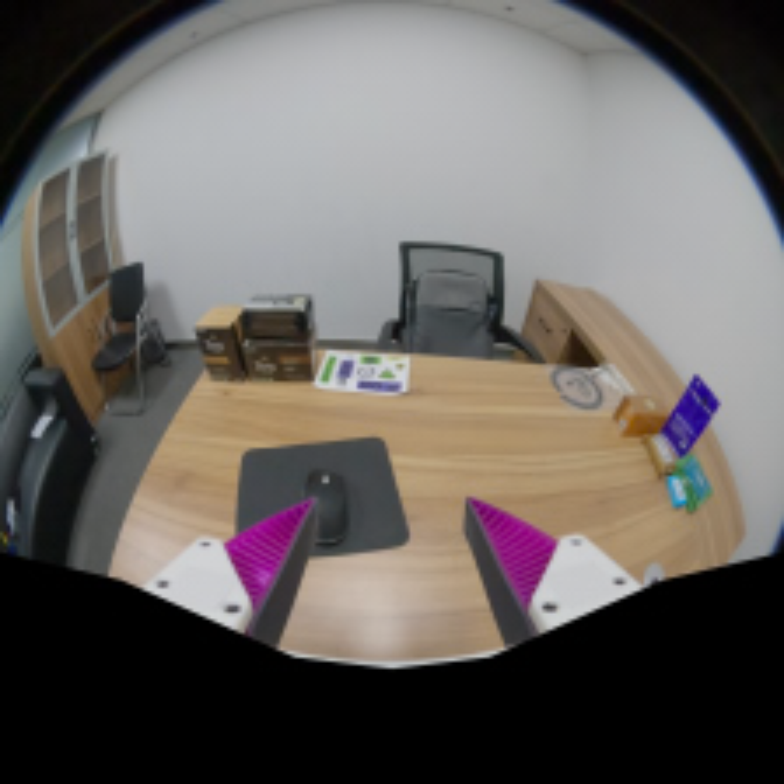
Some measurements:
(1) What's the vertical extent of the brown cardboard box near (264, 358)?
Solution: 0.092 meters
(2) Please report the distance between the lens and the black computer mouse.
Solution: 0.430 meters
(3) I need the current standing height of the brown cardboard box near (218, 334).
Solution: 0.150 meters
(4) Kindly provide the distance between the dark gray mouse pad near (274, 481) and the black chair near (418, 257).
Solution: 0.956 meters
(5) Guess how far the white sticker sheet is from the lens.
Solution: 0.688 meters
